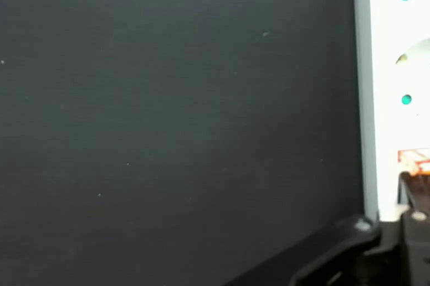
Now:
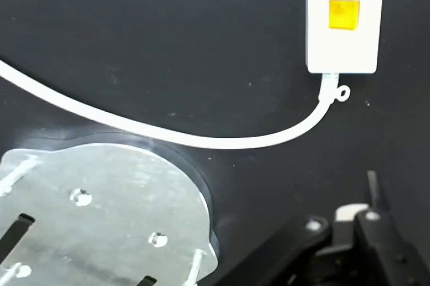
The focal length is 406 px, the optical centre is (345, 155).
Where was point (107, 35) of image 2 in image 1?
[66, 248]
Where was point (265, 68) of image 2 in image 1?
hidden
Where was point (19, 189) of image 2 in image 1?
out of view
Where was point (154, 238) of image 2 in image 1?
out of view
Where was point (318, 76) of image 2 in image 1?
hidden
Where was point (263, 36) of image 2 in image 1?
[300, 217]
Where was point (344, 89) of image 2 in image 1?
hidden
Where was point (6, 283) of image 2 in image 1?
out of view
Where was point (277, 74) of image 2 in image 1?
hidden
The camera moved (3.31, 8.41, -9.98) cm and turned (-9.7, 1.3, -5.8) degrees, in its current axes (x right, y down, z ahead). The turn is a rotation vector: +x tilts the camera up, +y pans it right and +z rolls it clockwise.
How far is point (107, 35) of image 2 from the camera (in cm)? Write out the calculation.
In image 1: (66, 248)
Lens distortion: small
With the camera's turn undone = (66, 248) rotated by (9.7, -1.3, 5.8) degrees = (53, 150)
Shift in y = 150 - 35 = 115 px
Pixels from centre = 150 - 155 = -5 px
Depth = (focal length * move down - pixels from centre * move ahead) / shift = (406 * 8.41 - (-5) * (-9.98)) / 115 = (3414.46 - 49.9) / 115 = 3364.56 / 115 = 29.3 cm
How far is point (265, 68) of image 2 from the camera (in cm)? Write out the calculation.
In image 1: hidden, so can't triangulate
Depth ~ 31.9 cm
